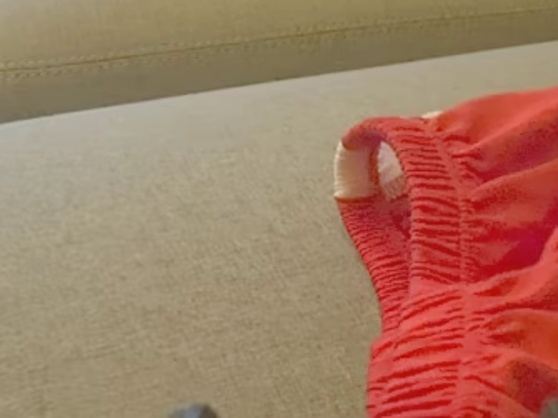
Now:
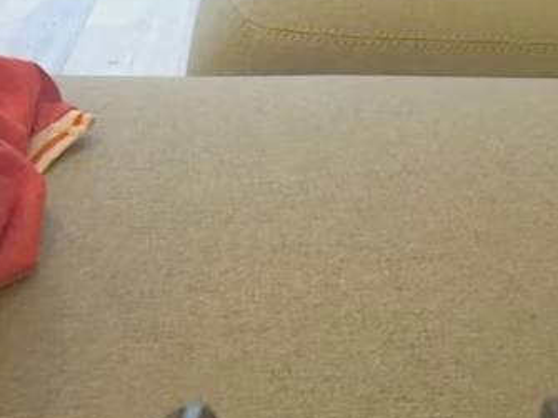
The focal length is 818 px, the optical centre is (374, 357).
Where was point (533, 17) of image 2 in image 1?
[254, 11]
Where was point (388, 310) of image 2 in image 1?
out of view
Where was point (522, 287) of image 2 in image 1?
[195, 373]
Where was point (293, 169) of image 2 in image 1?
out of view
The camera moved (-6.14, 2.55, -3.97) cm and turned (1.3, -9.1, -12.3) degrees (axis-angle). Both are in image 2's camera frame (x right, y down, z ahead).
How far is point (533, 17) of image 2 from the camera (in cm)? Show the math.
Same point in image 1: (254, 11)
Lens distortion: small
With the camera's turn undone = (254, 11) rotated by (-1.3, 9.1, 12.3) degrees = (458, 30)
Shift in x = 458 − 533 = -75 px
Pixels from centre = 458 − 374 = 84 px
Depth = (focal length × move right − pixels from centre × move ahead) ÷ shift = (818 × (-6.14) − 84 × (-3.97)) ÷ (-75) = (-5022.52 − (-333.48)) ÷ (-75) = -4689.04 ÷ (-75) = 62.5 cm
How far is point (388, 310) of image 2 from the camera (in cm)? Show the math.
Same point in image 1: out of view, so can't triangulate
Depth by eye ≈ 25.3 cm
